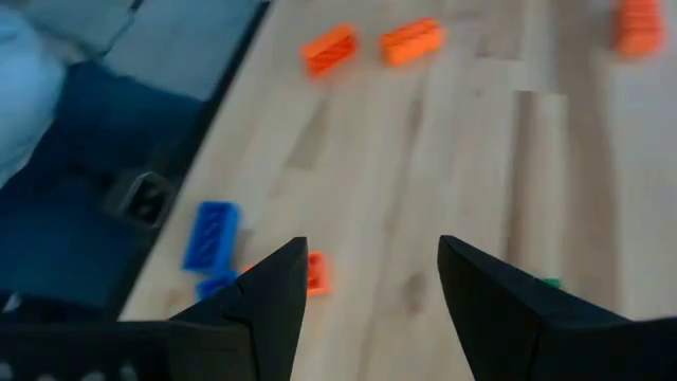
If this photo were rotated 180 degrees, which side would the blue block located at [215, 229] be on, right or left?
Right
Which of the red-orange block located at [332, 48] or the blue block located at [215, 229] sits with a smaller gap to the image's lower border?
The blue block
